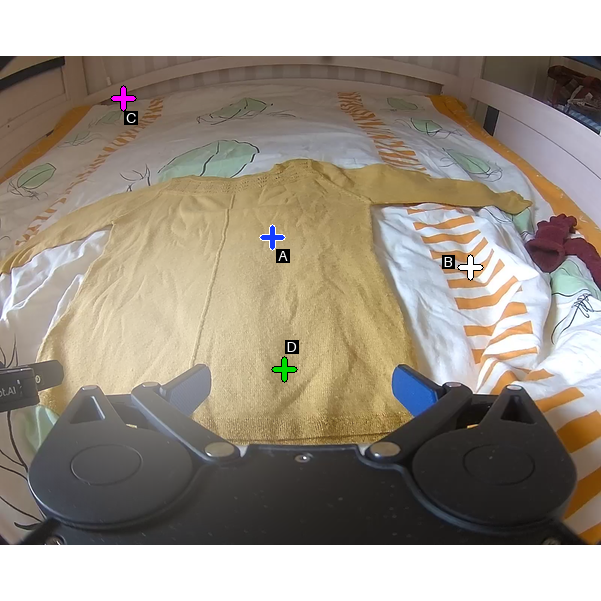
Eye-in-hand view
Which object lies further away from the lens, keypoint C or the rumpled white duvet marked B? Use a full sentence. Comparing keypoint C with the rumpled white duvet marked B, the object at greater depth is keypoint C.
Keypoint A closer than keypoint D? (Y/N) N
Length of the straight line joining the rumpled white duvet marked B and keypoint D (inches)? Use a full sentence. The distance separating the rumpled white duvet marked B and keypoint D is roughly 10.2 inches.
